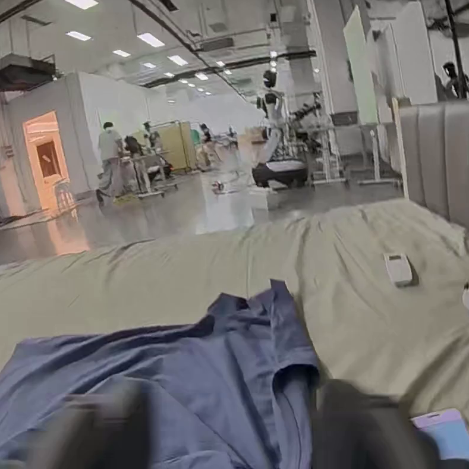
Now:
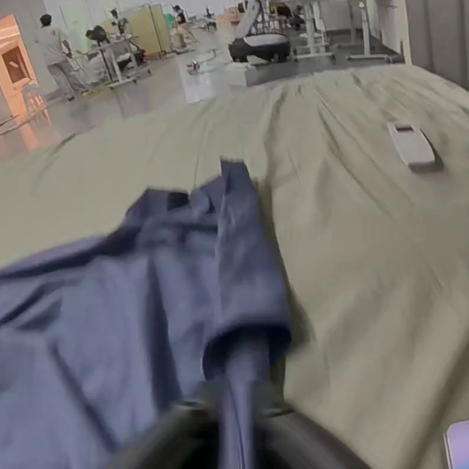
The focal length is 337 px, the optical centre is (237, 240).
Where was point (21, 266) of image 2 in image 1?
[121, 338]
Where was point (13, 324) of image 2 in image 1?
[123, 373]
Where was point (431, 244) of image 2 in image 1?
[404, 329]
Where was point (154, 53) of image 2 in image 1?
[180, 168]
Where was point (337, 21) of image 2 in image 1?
[351, 146]
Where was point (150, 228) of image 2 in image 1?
[224, 320]
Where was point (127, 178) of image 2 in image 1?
[192, 286]
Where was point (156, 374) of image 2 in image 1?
[241, 398]
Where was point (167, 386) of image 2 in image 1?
[248, 403]
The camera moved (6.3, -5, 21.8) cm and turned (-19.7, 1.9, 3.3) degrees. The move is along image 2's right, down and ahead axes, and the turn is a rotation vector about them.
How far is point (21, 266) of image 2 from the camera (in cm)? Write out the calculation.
Same point in image 1: (121, 338)
Lens distortion: too large to triangulate
Estimated depth ≈ 41.5 cm
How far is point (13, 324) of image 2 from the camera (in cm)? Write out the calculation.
Same point in image 1: (123, 373)
Lens distortion: too large to triangulate
Estimated depth ≈ 32.3 cm
